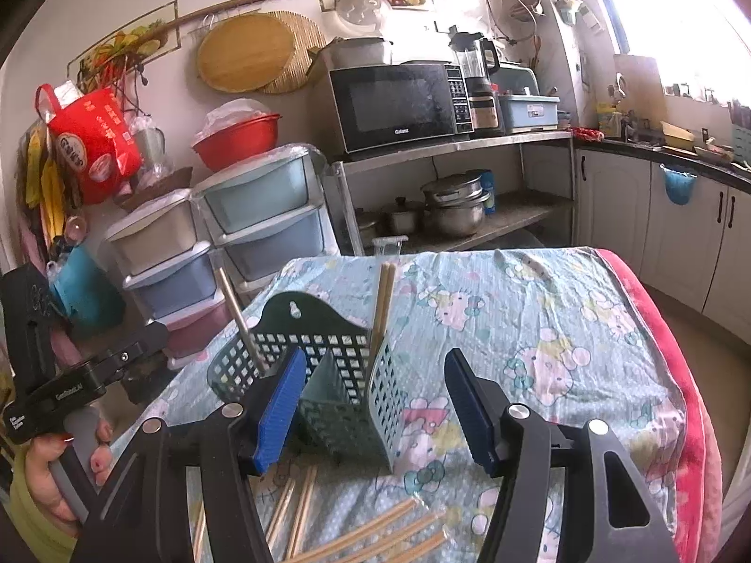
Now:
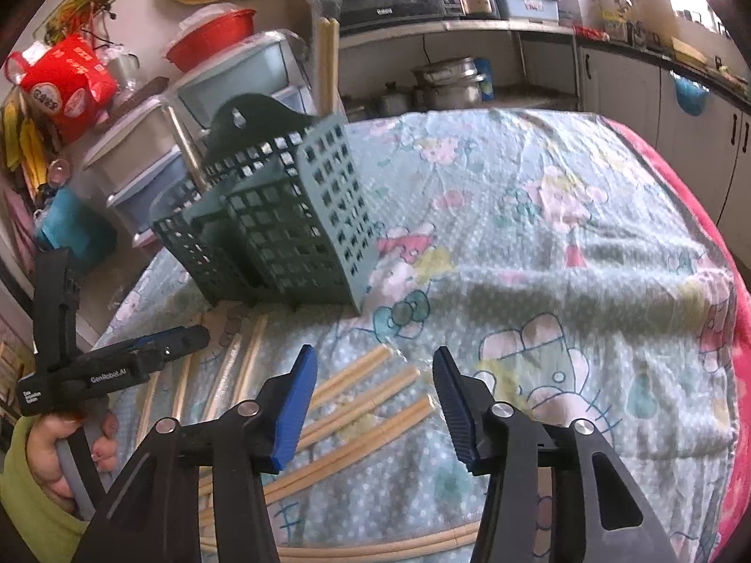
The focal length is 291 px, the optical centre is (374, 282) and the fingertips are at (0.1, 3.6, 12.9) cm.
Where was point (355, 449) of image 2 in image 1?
out of view
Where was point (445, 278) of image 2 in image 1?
[456, 452]
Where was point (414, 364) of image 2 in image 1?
[433, 512]
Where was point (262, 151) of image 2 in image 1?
[314, 341]
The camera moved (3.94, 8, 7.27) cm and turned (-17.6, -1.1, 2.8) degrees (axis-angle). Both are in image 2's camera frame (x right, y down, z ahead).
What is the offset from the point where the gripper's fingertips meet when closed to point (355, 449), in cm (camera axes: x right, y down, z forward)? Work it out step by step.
In image 1: out of view, so can't triangulate
Depth by eye: about 13.7 cm
Right of the camera: about -1.0 cm
Down from the camera: about 9.0 cm
Offset = (right, down, depth) - fingertips = (-1.0, 9.0, 13.7) - (0.1, 3.6, 12.9) = (-1.1, 5.4, 0.8) cm
Would closing now pinch that exact spot? no
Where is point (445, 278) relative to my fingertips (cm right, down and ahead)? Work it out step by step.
In image 1: (456, 452)
Lens distortion: too large to triangulate
Depth by eye: about 19.0 cm
Right of the camera = (x - centre x) * depth / focal length = (445 - 374) * 19.0 / 291 = 4.6 cm
Down from the camera = (y - centre y) * depth / focal length = (278 - 282) * 19.0 / 291 = -0.3 cm
Offset = (right, down, depth) - fingertips = (4.6, -0.3, 19.0) - (0.1, 3.6, 12.9) = (4.5, -3.9, 6.1) cm
Would closing now pinch that exact spot? no
